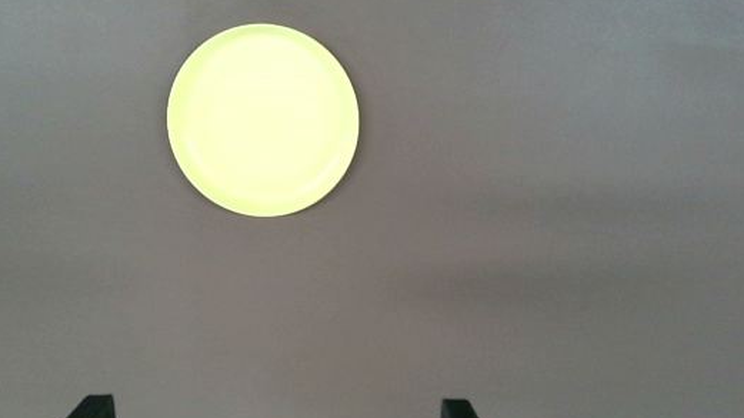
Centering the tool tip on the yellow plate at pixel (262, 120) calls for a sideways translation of 4.3 centimetres to the left.
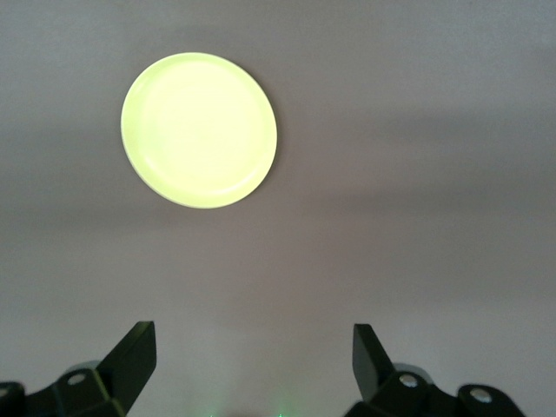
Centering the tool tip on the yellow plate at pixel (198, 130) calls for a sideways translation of 8.7 centimetres to the left.
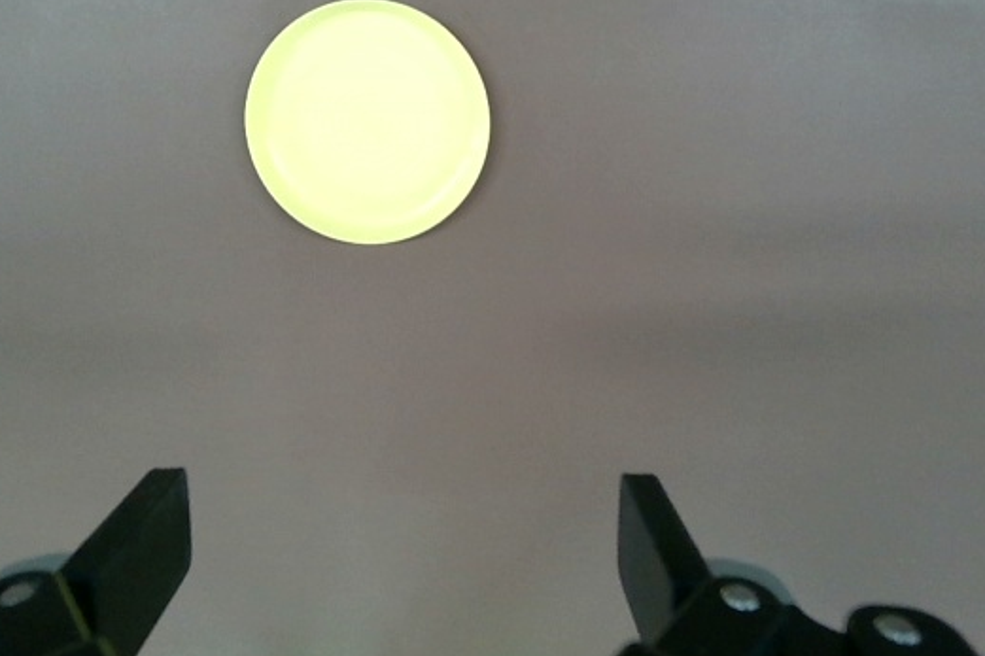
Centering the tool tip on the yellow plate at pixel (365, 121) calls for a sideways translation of 5.8 centimetres to the left.
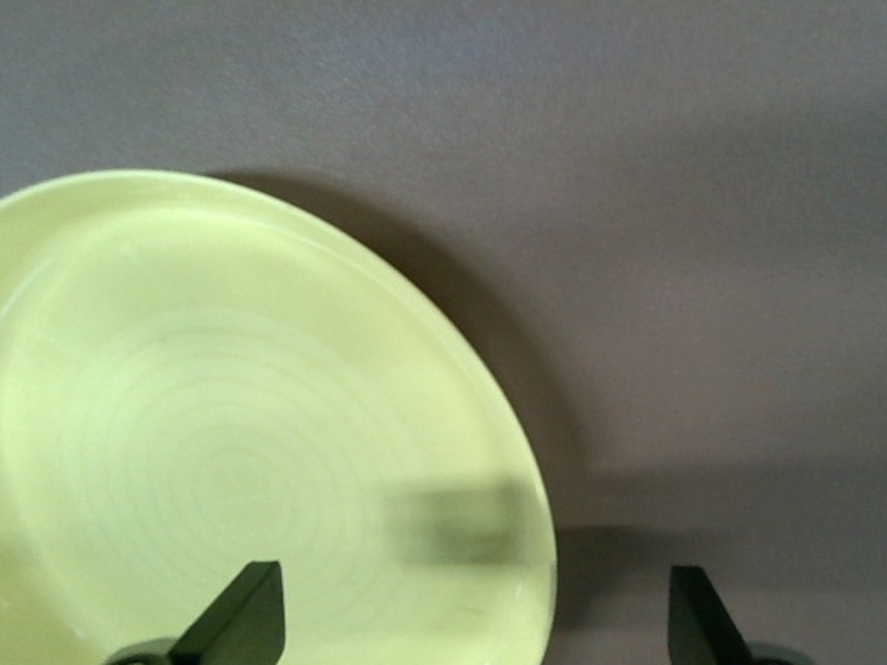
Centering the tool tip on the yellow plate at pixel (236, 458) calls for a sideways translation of 6.7 centimetres to the left.
